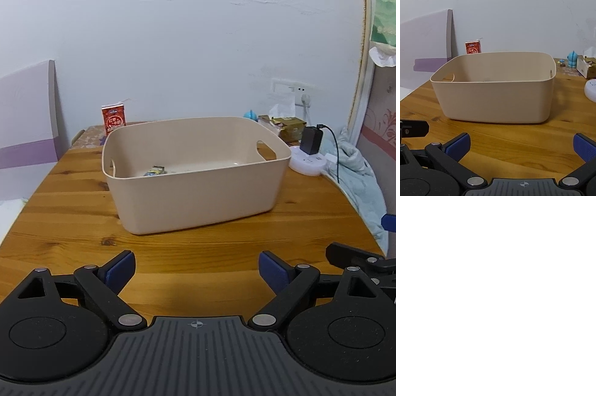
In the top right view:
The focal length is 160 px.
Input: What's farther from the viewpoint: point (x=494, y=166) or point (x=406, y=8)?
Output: point (x=406, y=8)
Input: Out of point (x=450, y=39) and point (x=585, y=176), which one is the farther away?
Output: point (x=450, y=39)
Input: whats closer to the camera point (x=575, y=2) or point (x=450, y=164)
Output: point (x=450, y=164)
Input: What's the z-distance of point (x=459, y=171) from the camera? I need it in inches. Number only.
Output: 2.7
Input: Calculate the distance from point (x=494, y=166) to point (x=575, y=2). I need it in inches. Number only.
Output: 28.2
